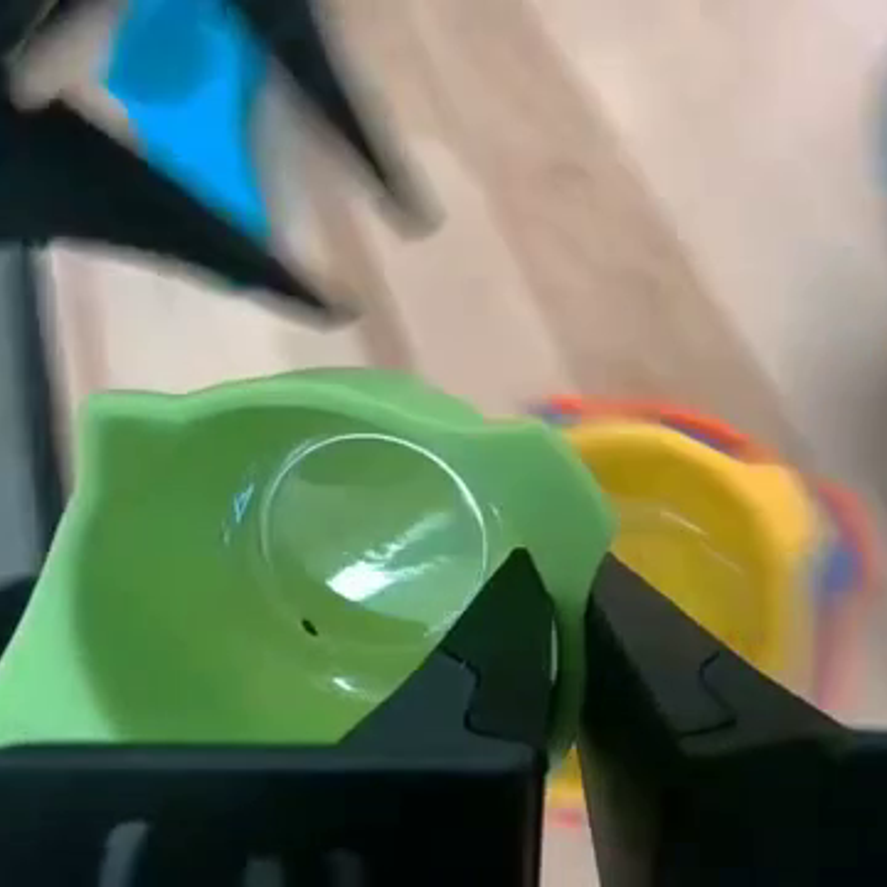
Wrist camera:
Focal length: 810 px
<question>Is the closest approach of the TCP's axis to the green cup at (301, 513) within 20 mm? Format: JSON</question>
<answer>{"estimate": false}</answer>
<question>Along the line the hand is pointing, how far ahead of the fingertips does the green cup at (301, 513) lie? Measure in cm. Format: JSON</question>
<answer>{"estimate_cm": 1.3}</answer>
